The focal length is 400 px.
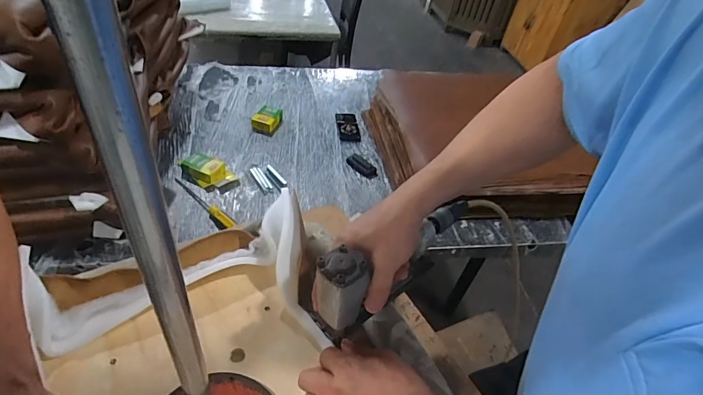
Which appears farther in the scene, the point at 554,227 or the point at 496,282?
the point at 496,282

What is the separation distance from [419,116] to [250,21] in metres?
1.582

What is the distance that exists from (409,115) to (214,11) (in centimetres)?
170.0

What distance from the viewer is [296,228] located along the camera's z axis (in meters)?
0.562

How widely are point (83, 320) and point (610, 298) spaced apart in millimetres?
540

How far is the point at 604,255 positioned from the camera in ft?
0.907

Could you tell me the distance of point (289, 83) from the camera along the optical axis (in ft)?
5.425

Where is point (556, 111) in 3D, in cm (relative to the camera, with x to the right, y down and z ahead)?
(20.5, -8.6, 42.0)

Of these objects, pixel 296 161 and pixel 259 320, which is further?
pixel 296 161

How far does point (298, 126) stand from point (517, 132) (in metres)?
1.095

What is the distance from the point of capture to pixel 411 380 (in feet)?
1.368

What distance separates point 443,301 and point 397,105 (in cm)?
76.3

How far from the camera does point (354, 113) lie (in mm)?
1574

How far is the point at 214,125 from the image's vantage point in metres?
1.395

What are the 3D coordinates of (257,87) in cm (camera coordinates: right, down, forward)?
(-37.9, -44.1, 159.8)

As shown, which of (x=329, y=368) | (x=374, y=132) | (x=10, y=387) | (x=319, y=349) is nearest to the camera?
(x=10, y=387)

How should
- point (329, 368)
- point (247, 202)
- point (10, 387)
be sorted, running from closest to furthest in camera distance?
1. point (10, 387)
2. point (329, 368)
3. point (247, 202)

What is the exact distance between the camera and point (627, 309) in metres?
0.250

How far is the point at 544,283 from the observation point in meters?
1.637

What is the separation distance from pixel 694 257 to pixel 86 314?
1.885 feet

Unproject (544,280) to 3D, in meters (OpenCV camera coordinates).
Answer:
(0.752, 0.325, 1.619)

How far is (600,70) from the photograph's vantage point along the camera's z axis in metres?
0.353
